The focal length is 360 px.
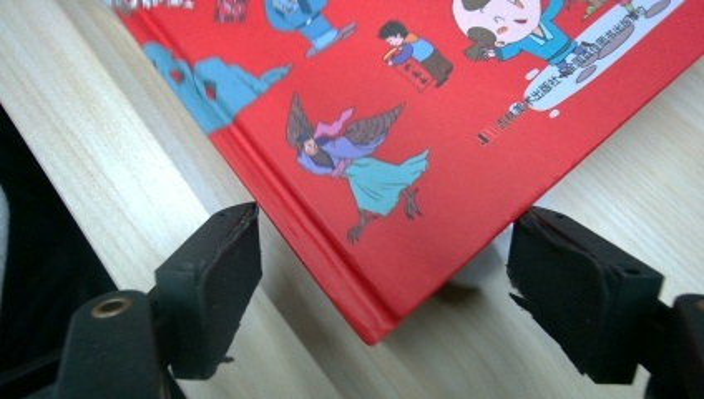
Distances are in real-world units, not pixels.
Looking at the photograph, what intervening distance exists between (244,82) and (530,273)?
0.086 meters

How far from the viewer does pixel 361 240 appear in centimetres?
8.3

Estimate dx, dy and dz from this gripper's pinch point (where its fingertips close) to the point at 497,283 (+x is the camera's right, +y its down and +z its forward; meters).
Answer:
(0.037, 0.020, 0.002)

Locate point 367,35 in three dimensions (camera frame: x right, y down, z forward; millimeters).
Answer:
(5, -45, 99)

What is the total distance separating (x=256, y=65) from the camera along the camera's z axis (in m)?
0.097

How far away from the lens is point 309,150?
0.089 m

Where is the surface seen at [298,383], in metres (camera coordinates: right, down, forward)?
(-0.016, 0.054, 0.105)

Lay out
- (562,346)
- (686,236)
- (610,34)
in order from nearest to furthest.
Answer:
1. (562,346)
2. (610,34)
3. (686,236)

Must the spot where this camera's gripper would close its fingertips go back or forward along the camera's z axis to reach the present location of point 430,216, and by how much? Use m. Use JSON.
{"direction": "back", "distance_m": 0.029}

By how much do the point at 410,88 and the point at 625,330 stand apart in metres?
0.068

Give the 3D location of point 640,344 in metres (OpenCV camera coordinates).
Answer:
(0.051, 0.026, 0.063)

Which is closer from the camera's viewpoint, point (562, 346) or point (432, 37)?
point (562, 346)

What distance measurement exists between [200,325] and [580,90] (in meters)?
0.101

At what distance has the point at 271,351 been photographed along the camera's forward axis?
0.108 m

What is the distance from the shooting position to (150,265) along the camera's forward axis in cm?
11.5

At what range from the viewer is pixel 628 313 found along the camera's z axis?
0.061m

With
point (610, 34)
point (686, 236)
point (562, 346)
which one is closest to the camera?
point (562, 346)

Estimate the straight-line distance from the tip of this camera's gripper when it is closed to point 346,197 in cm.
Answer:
3.0

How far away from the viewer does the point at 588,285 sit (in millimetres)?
65

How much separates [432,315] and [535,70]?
2.94 inches

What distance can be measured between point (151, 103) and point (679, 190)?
7.45 inches

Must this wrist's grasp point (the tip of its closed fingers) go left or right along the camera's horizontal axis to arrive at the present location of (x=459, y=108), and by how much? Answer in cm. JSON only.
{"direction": "right", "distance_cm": 1.8}

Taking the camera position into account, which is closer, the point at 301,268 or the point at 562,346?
the point at 562,346

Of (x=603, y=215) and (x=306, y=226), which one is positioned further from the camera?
(x=603, y=215)

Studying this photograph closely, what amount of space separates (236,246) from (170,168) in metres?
0.066

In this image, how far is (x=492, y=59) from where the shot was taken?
94mm

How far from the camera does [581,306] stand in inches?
2.65
